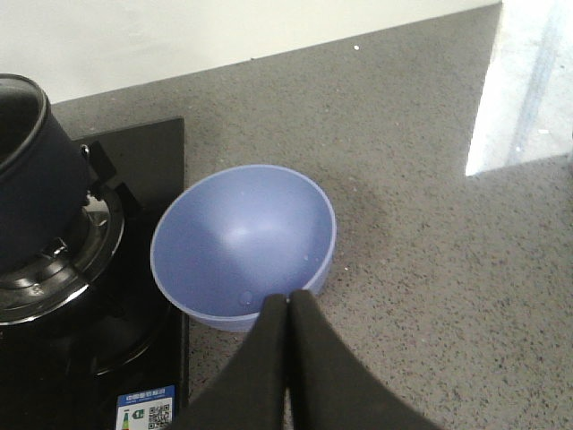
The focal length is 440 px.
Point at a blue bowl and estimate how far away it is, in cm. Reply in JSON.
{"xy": [247, 235], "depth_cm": 41.0}
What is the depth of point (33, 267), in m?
0.41
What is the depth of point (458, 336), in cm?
34.3
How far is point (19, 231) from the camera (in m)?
0.35
